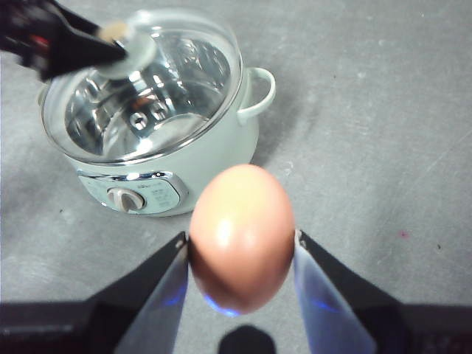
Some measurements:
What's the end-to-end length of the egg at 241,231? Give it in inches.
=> Somewhere around 2.2 inches.
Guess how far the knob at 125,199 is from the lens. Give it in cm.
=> Estimated at 35.7 centimetres.
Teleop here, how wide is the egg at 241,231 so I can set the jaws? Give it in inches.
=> Probably around 1.5 inches.
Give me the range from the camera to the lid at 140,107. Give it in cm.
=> The lid at 140,107 sits about 49.6 centimetres away.
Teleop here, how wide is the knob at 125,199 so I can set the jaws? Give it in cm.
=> About 3.9 centimetres.
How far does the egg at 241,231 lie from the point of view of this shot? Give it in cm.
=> Roughly 11.1 centimetres from the viewpoint.
